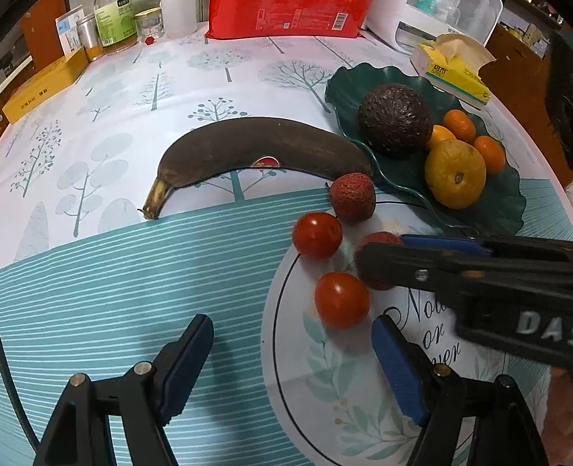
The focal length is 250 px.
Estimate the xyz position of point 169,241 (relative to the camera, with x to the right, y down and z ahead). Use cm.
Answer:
(-7.1, 0.4, 14.1)

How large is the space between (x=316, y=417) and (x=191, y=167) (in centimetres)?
16.2

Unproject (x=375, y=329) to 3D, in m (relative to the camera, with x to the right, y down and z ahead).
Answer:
(0.042, 0.045, 0.107)

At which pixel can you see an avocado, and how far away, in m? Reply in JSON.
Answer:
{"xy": [393, 118], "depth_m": 0.148}

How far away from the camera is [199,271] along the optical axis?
13.5cm

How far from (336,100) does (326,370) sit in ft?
0.68

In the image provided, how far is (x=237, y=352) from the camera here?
117 mm

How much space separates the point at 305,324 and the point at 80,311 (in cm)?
14.3

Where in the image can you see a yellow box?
(43,88)

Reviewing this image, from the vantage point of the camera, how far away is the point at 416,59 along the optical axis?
1.070 ft

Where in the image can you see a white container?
(432, 7)

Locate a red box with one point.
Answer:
(286,7)

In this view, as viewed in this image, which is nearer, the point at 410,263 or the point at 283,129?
the point at 410,263

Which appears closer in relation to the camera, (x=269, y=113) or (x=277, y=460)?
(x=277, y=460)

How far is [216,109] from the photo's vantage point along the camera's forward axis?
20.3 centimetres

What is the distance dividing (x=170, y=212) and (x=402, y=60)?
463 millimetres

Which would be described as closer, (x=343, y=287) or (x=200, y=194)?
(x=343, y=287)

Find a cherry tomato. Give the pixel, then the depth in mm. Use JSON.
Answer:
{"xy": [341, 298], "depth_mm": 114}

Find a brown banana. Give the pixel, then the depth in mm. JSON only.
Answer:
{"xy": [258, 149], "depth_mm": 150}

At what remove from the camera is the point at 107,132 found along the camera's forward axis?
0.600ft

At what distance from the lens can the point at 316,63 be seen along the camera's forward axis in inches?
10.70

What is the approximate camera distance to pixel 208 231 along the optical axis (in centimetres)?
14.7

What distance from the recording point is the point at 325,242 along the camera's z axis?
0.13 metres
